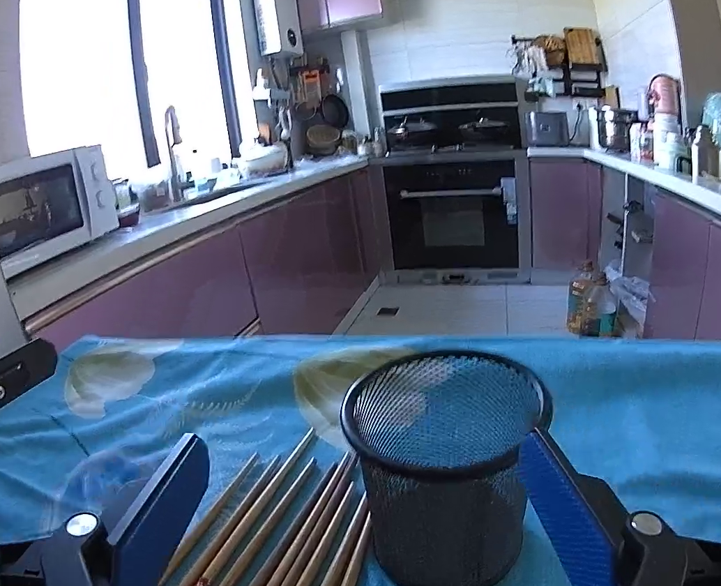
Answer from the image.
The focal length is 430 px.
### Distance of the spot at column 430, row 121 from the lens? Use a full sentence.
The distance from the camera to the spot at column 430, row 121 is 2.47 metres.

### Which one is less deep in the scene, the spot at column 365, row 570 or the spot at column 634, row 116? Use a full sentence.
Between the spot at column 365, row 570 and the spot at column 634, row 116, the one that comes first in depth is the spot at column 365, row 570.

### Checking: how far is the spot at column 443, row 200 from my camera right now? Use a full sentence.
The distance from the camera to the spot at column 443, row 200 comes out to 2.36 metres.

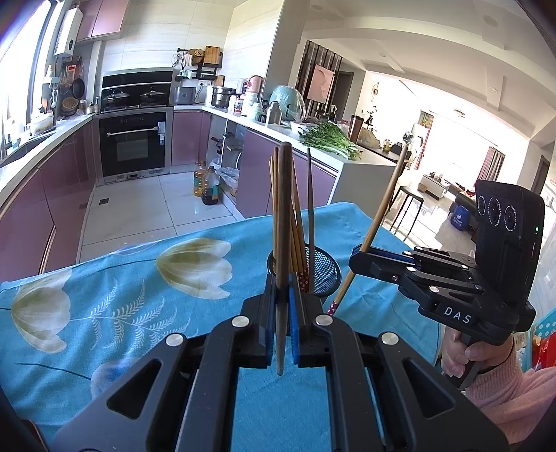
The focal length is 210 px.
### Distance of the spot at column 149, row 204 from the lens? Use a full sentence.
The distance from the camera to the spot at column 149, row 204 is 1.63 metres.

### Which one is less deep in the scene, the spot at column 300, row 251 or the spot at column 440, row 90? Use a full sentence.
Between the spot at column 300, row 251 and the spot at column 440, row 90, the one that comes first in depth is the spot at column 300, row 251.

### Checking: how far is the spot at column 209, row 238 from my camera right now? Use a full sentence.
The distance from the camera to the spot at column 209, row 238 comes out to 0.36 metres.

